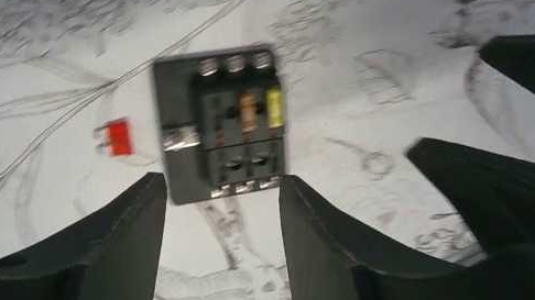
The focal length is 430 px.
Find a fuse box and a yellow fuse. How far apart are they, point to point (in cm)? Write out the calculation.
Fuse box: pixel (220, 106), depth: about 22.8 cm
Yellow fuse: pixel (274, 109), depth: about 23.2 cm
Offset across the image: about 2.9 cm
Depth offset = 23.2 - 22.8 = 0.4 cm
Straight-line distance = sqrt(offset across the image^2 + depth offset^2) = sqrt(2.9^2 + 0.4^2) = 2.9 cm
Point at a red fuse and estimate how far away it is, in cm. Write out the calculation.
Location: (112, 133)
Opposite edges: (111, 122), (116, 155)
Apparent size = sqrt((116 - 111)^2 + (155 - 122)^2) = 33 px
Physical size: about 1.9 cm
Depth = focal length * physical size / apparent size = 430 * 1.9 / 33 = 24.8 cm
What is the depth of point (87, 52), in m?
0.226
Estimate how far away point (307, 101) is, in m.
0.261
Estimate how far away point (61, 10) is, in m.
0.217
